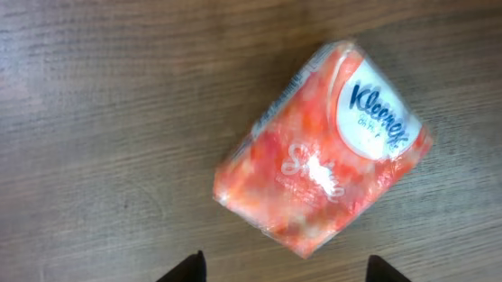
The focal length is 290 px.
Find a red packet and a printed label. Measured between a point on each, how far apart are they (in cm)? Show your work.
Red packet: pixel (337, 140), depth ≈ 10.2 cm
Printed label: pixel (377, 125), depth ≈ 10.1 cm
Gap in the image plane ≈ 1.4 cm
Depth gap = 10.2 - 10.1 = 0.1 cm
Straight-line distance = √(gap in the image plane² + depth gap²) = √(1.4² + 0.1²) = 1.4 cm
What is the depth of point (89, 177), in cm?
12.5
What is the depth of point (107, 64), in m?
0.11
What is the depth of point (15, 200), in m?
0.12
